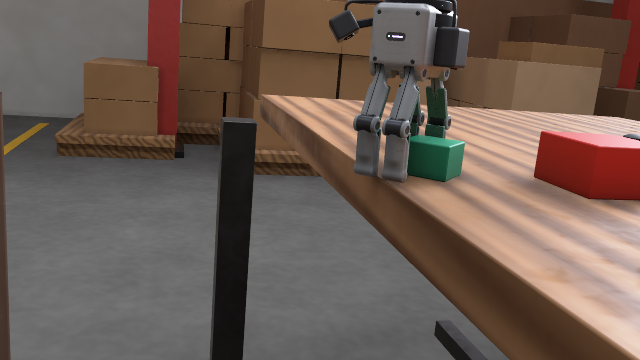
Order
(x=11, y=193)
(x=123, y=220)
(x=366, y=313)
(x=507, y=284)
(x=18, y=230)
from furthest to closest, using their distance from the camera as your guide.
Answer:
(x=11, y=193), (x=123, y=220), (x=18, y=230), (x=366, y=313), (x=507, y=284)

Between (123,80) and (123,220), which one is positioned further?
(123,80)

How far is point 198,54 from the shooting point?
5.09m

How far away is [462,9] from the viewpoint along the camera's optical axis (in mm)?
5954

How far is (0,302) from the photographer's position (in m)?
0.34

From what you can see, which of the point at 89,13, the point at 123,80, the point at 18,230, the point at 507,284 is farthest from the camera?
the point at 89,13

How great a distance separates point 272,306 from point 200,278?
351 mm

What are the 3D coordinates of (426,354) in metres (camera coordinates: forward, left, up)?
(1.837, -0.328, -0.538)

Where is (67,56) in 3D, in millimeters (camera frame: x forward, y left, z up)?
(5777, 2449, 1198)

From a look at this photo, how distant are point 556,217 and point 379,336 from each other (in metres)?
1.53

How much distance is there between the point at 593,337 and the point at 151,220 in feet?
9.22

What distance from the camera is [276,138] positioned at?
164.49 inches

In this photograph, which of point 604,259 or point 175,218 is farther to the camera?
point 175,218

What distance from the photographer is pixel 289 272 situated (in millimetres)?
2402

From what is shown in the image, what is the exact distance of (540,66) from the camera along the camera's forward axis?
4336mm

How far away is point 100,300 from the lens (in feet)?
6.60

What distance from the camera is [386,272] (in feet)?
8.18

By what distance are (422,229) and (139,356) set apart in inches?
56.53

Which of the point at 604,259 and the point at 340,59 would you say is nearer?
the point at 604,259

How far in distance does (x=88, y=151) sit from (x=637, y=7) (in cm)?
479.9

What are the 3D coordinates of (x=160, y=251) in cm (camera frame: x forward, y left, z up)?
(251.1, 67.3, -30.1)

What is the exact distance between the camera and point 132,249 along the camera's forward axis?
250.7cm

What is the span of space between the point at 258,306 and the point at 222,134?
3.239 feet
